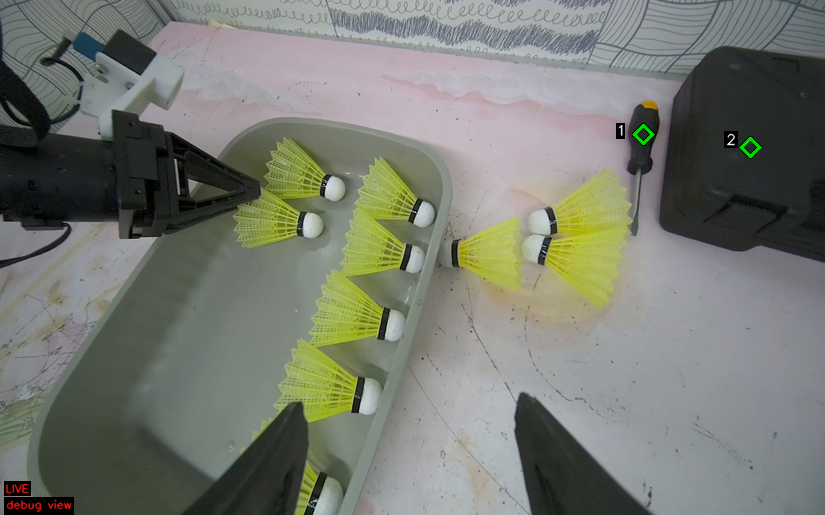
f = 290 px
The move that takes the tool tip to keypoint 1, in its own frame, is 24.9 centimeters right, 5.6 centimeters up and 26.9 centimeters forward.
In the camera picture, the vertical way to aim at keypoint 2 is up.
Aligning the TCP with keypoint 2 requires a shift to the right.
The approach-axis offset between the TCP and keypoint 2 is 18.7 centimeters.
